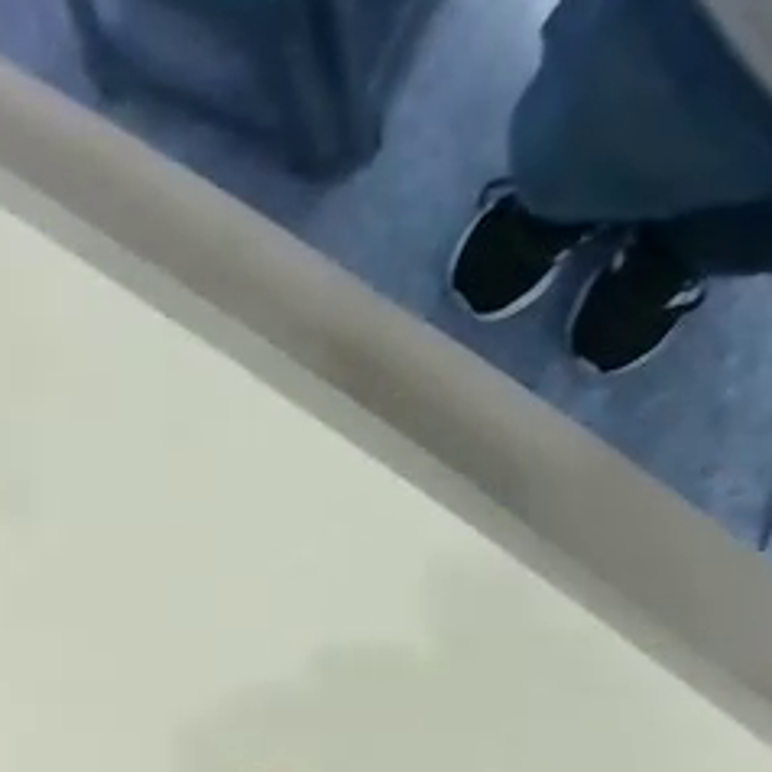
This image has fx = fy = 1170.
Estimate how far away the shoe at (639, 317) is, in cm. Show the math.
True size ≈ 9.5 cm
Endpoints: (598, 276), (663, 340)
Size in the image = √((663 - 598)² + (340 - 276)²) = 91 px
Depth = focal length × true size / size in the image = 1170 × 9.5 / 91 = 122.1 cm
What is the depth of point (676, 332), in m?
1.214
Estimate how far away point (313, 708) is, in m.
0.231
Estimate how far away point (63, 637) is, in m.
0.234
